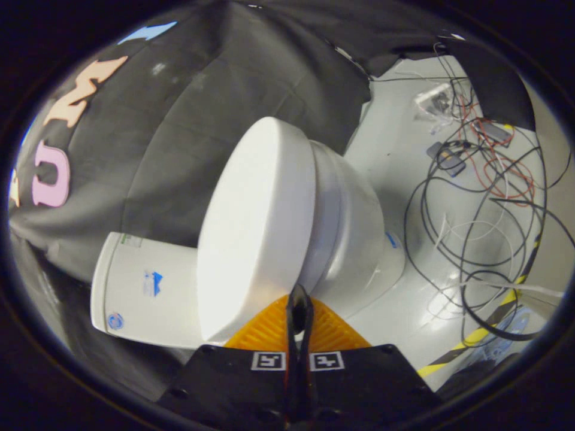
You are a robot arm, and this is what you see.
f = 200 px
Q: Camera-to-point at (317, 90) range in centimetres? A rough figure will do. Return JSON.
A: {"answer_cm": 61}
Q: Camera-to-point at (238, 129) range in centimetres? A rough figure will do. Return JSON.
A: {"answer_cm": 60}
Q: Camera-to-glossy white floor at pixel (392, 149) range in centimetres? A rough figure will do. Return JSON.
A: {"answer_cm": 54}
